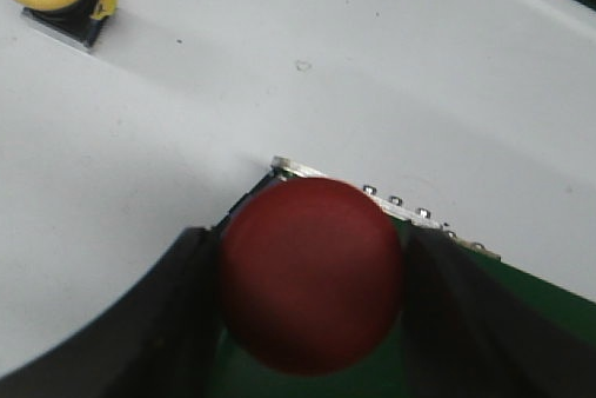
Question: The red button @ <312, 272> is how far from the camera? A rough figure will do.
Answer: About 4 inches from the camera.

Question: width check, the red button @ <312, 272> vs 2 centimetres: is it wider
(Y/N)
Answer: Y

